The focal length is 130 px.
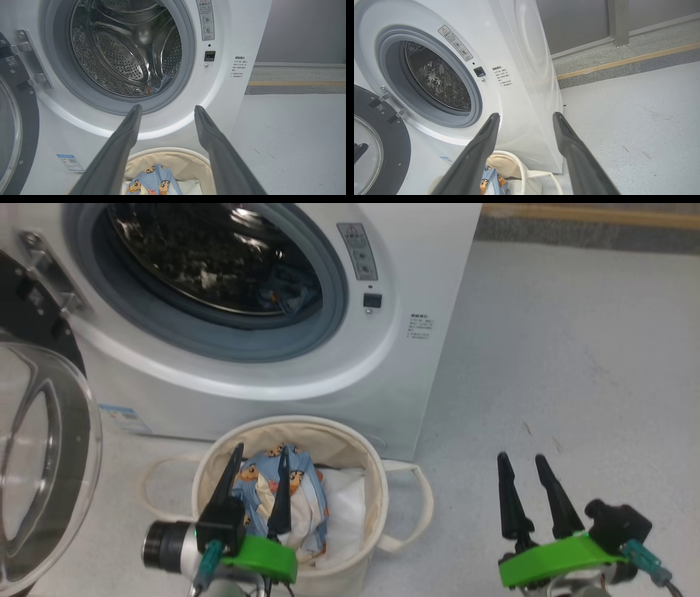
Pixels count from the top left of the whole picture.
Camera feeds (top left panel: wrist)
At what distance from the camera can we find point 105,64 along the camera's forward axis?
635 mm

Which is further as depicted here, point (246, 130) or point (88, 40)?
point (246, 130)

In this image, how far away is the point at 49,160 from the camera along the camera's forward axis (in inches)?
18.51

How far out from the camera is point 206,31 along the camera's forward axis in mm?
270

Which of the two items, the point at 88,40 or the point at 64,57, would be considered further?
the point at 88,40

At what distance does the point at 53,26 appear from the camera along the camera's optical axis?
0.842 feet

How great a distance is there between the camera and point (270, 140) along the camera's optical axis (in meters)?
0.693

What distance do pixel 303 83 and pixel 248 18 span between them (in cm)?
127.0

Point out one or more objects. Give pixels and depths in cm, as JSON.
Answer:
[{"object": "perforated steel drum", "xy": [122, 54], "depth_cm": 63.5}]

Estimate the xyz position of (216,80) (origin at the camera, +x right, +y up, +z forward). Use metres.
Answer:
(0.105, 0.033, 0.316)

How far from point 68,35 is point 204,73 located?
1.136 feet

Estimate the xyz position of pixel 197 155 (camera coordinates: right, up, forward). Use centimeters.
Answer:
(7.2, -17.7, 38.4)

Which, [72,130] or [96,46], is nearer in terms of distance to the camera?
[72,130]

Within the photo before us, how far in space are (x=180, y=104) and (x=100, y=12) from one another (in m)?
0.505

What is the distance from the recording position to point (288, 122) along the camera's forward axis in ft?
2.660

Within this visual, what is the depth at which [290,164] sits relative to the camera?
577 millimetres

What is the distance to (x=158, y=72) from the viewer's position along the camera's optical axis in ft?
2.247

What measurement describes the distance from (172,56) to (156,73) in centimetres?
12.3
